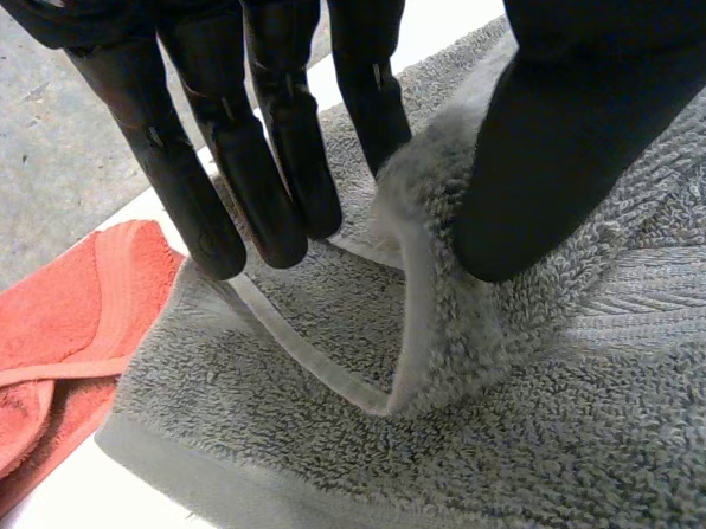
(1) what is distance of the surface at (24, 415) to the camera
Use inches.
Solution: Roughly 8.4 in
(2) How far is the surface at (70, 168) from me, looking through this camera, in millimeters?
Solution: Roughly 518 mm
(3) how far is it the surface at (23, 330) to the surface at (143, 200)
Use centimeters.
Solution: Roughly 26.9 cm
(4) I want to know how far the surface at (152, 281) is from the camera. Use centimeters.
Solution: Roughly 24.4 cm
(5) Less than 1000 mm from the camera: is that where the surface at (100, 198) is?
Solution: Yes
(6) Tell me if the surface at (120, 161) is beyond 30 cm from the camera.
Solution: Yes
